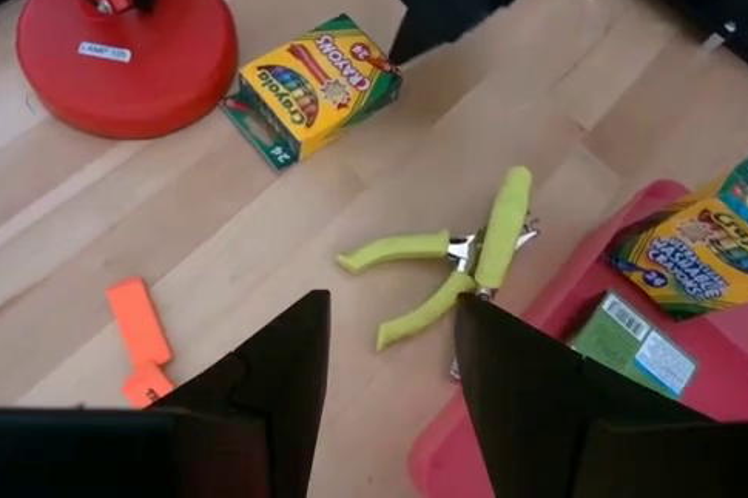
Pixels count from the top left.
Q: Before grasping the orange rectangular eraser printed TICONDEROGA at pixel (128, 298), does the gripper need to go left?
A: Yes
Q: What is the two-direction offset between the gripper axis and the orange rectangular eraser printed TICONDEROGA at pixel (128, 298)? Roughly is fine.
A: Left 14 cm, down 9 cm
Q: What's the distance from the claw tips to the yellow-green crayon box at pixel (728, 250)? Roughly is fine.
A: 29 cm
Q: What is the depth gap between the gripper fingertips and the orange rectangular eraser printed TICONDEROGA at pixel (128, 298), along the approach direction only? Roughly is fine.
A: 17 cm
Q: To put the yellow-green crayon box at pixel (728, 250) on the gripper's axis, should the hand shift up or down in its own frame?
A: Down
